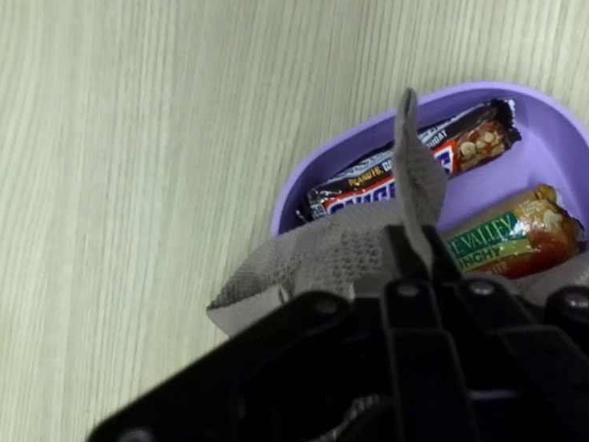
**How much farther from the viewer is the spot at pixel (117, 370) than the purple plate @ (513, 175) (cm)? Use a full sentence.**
The difference in camera distance, the spot at pixel (117, 370) minus the purple plate @ (513, 175), is 6.4 cm.

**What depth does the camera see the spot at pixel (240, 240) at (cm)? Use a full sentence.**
In camera coordinates, the spot at pixel (240, 240) has a depth of 36.5 cm.

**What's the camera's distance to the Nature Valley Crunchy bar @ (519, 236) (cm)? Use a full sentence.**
The camera sees the Nature Valley Crunchy bar @ (519, 236) at a depth of 30.5 cm.

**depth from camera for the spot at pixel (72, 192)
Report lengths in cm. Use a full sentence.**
The distance between the lens and the spot at pixel (72, 192) is 38.0 cm.

